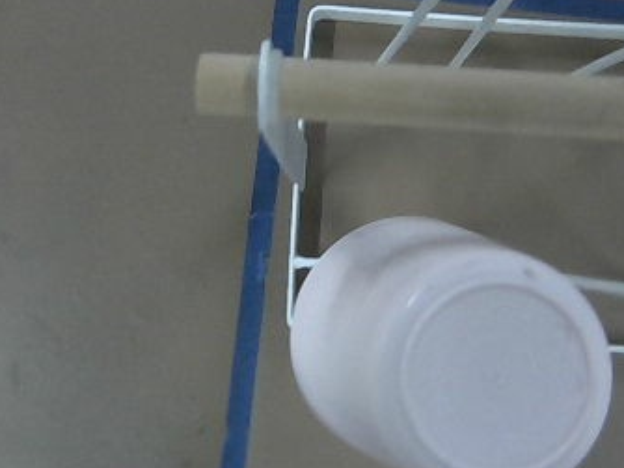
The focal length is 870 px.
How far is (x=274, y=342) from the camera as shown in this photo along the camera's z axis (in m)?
0.352

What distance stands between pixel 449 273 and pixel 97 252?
201 mm

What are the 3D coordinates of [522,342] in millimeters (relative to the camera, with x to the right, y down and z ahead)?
(47, 24, 194)

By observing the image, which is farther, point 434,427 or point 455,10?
point 455,10

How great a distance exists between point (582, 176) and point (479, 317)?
0.571 ft

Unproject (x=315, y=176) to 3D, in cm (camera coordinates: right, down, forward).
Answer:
(0.2, -2.4, 35.2)

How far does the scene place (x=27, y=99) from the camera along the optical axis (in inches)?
14.23

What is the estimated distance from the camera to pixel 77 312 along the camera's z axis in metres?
0.357

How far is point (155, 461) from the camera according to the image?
1.160 ft

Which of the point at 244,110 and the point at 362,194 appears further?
the point at 362,194

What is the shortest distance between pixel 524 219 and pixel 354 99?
18.7cm

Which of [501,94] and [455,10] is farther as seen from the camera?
[455,10]

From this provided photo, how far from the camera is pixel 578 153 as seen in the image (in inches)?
13.71

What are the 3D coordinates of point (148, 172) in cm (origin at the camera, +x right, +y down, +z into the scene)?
(-6.8, -2.5, 35.8)

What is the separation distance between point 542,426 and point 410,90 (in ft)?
0.261

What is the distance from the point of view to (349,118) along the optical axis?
0.182 metres

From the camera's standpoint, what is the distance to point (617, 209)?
34.7cm

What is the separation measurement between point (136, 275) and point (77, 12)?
0.113m

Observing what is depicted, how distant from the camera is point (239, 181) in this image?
35.5cm

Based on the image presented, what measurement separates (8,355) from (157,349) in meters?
0.061

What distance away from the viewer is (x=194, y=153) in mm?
357
